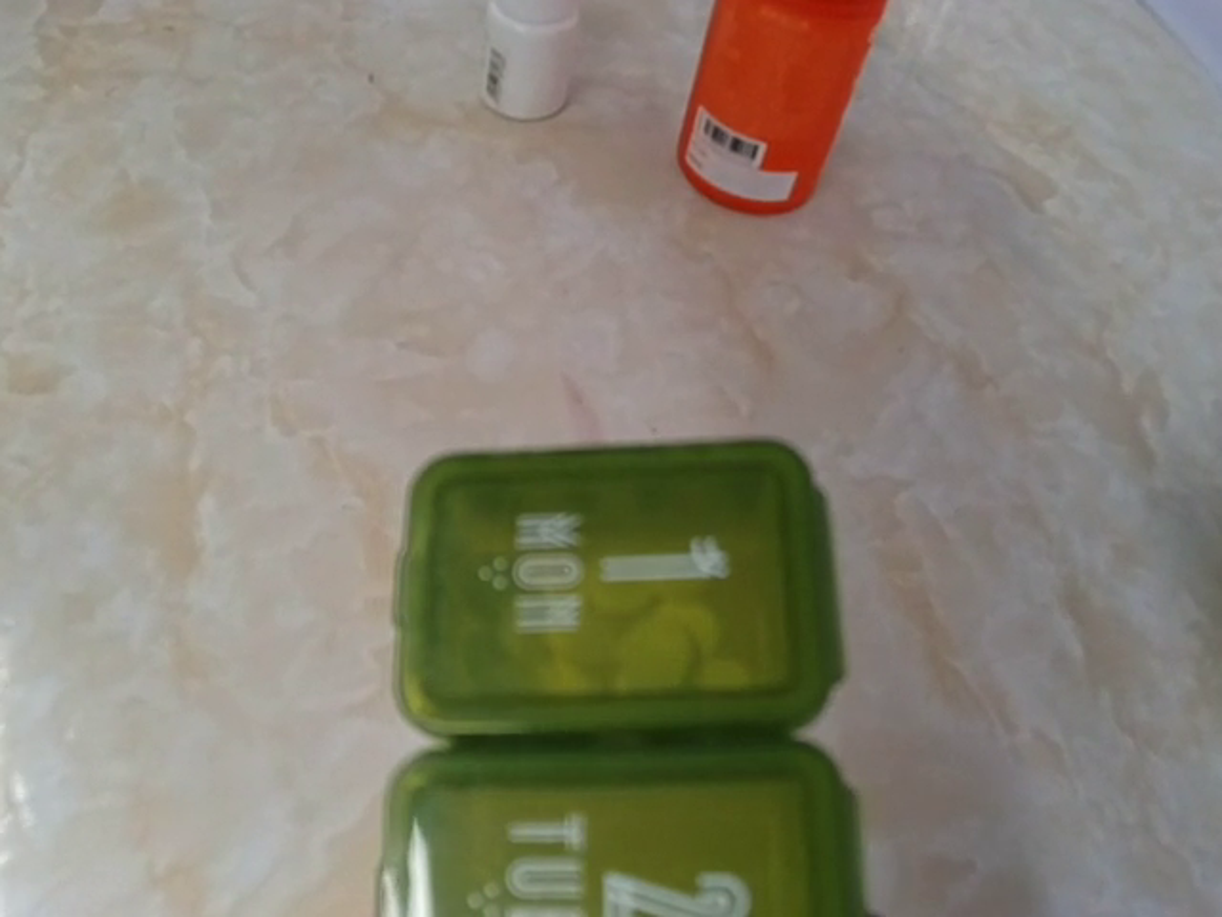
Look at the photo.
(1) quick one: x, y, z of the orange bottle from the camera in cm? axes x right, y up, z backward.
Solution: (5.6, 12.2, -28.4)
(2) so where's the lid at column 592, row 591 relative to the camera? x, y, z please, in cm, axes x right, y up, z backward.
Solution: (-0.1, -1.2, -8.7)
